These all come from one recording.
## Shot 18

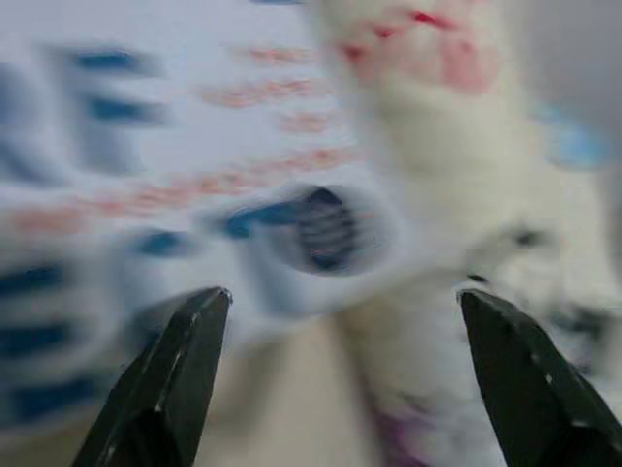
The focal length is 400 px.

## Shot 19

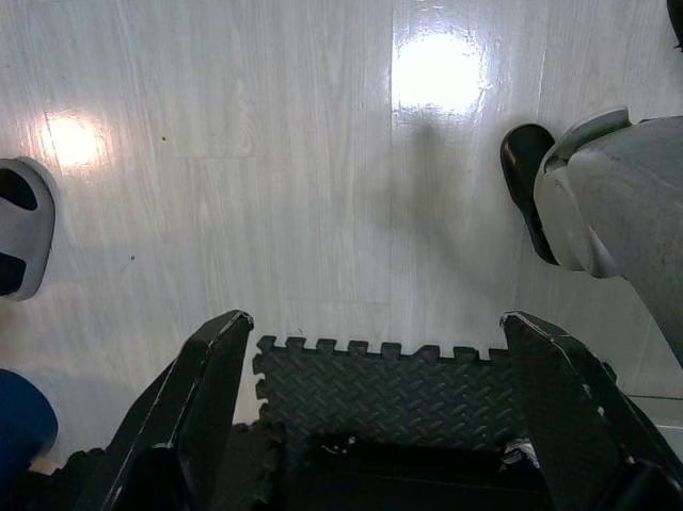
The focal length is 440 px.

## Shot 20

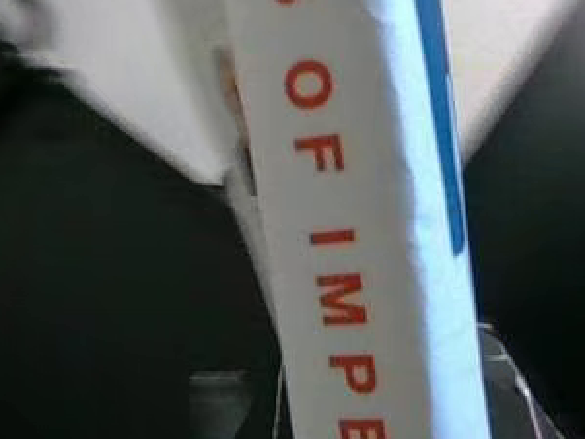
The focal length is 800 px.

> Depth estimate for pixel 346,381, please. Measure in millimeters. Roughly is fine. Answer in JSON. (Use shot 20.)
{"answer_mm": 61}
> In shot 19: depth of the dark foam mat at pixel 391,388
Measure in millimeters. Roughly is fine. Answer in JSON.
{"answer_mm": 681}
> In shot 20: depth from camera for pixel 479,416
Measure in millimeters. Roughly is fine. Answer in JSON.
{"answer_mm": 63}
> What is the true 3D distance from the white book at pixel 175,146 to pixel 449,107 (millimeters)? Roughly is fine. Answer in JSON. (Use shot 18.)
{"answer_mm": 126}
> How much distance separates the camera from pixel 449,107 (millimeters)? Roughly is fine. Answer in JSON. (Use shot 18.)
{"answer_mm": 187}
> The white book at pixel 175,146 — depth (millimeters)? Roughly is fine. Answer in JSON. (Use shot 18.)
{"answer_mm": 132}
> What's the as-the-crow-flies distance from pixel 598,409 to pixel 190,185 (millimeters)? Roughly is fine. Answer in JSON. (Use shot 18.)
{"answer_mm": 117}
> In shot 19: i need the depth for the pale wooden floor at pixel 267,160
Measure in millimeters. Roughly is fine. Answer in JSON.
{"answer_mm": 638}
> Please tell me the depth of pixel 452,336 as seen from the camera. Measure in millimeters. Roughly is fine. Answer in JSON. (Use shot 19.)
{"answer_mm": 675}
